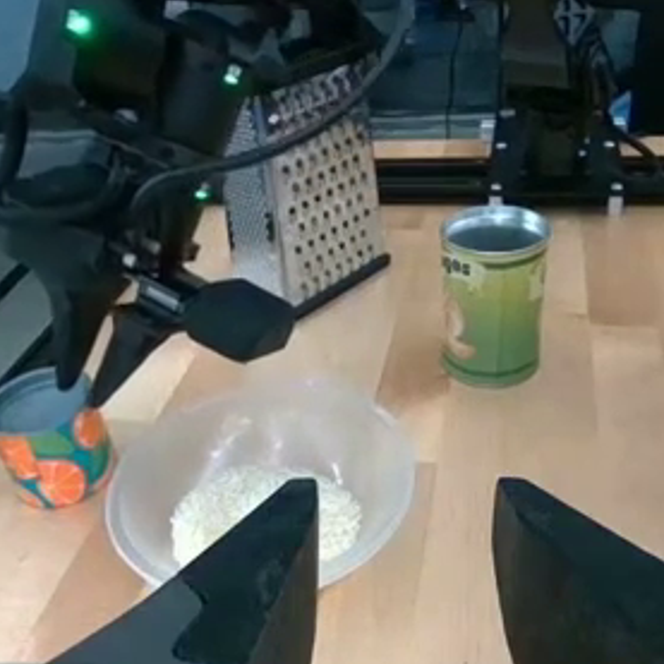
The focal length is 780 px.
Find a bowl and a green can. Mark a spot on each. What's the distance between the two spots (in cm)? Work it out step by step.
Bowl: at (310, 425), depth ≈ 45.3 cm
Green can: at (497, 236), depth ≈ 49.2 cm
Gap in the image plane ≈ 16.6 cm
Depth gap = 49.2 - 45.3 = 3.9 cm
Distance = sqrt(gap in the image plane^2 + depth gap^2) = sqrt(16.6^2 + 3.9^2) = 17.1 cm
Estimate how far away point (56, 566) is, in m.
0.421
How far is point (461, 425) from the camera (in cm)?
48.4
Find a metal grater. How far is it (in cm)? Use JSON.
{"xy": [305, 219], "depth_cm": 57.8}
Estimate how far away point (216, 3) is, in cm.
37.3
